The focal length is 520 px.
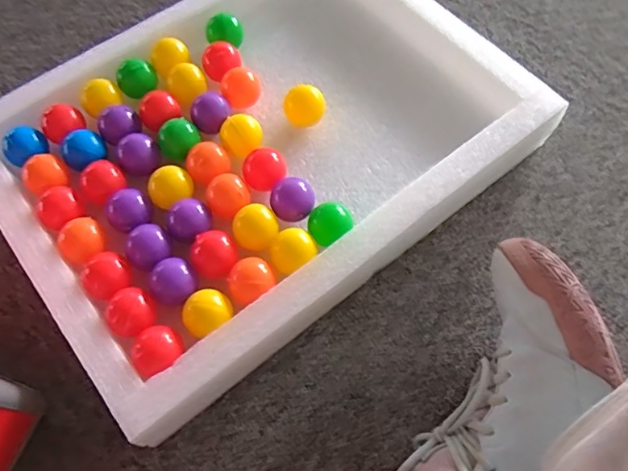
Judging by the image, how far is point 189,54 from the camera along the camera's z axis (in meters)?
0.499

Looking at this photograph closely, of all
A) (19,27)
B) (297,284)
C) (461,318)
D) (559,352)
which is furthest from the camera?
(19,27)

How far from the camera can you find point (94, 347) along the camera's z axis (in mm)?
370

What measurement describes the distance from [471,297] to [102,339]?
297 millimetres

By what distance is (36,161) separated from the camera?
44.0 centimetres

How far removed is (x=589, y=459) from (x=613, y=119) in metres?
0.374

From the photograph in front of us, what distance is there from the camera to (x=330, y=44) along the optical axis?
1.704ft

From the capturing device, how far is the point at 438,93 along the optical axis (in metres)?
0.485

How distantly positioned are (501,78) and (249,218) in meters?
0.260

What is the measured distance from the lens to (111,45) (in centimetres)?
48.4

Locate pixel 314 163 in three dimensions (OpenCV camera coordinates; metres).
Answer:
(0.000, -0.065, 0.469)

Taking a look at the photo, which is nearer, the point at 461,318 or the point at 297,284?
the point at 297,284

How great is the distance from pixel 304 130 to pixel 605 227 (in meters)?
0.286

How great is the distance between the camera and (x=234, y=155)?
0.447 metres

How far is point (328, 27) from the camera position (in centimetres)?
52.7

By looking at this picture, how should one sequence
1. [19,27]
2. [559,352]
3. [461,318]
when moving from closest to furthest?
[559,352], [461,318], [19,27]

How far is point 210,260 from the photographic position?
0.402 m

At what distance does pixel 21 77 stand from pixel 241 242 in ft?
1.139

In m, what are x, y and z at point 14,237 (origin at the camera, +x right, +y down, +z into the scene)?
(-0.233, 0.002, 0.406)

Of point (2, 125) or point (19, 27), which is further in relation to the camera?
point (19, 27)

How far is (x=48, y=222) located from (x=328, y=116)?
0.258m

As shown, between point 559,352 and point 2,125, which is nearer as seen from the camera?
point 559,352

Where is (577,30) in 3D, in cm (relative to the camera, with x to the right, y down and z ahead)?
(28.8, -22.4, 56.8)
